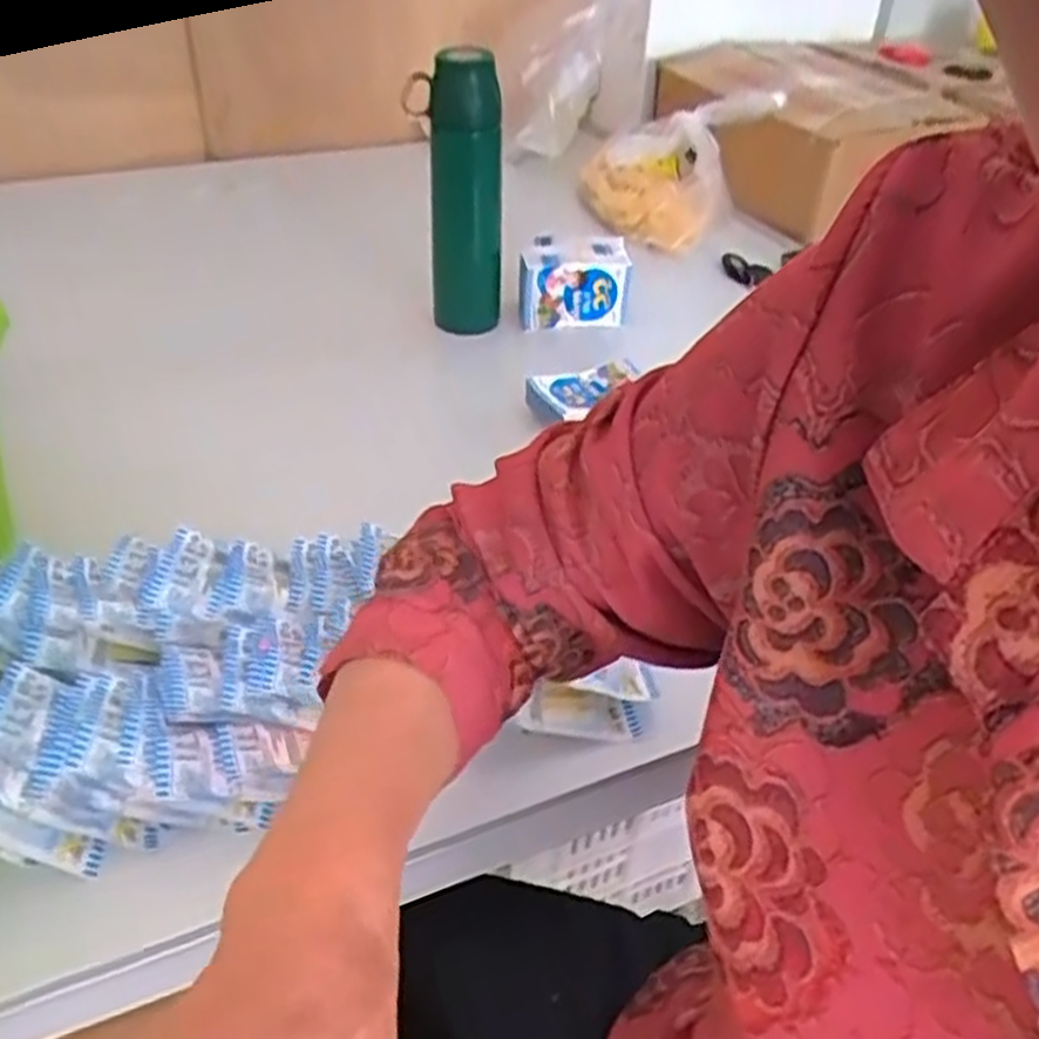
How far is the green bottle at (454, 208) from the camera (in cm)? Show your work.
Edge pixels: (445, 49), (479, 334)
True span ~ 30.5 cm
Apparent span = sqrt((479 - 445)**2 + (334 - 49)**2) = 287 px
Focal length ~ 920 px
Depth = focal length * true span / apparent span = 920 * 30.5 / 287 = 97.8 cm
